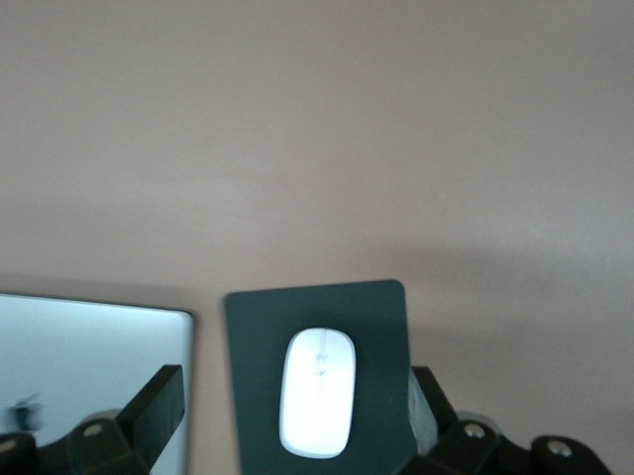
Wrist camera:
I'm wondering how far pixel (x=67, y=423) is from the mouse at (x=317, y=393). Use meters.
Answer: 0.228 m
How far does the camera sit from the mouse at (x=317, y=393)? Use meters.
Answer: 0.312 m
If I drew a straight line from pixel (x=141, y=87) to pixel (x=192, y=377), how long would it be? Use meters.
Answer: 0.261 m
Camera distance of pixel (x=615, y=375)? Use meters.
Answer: 0.321 m
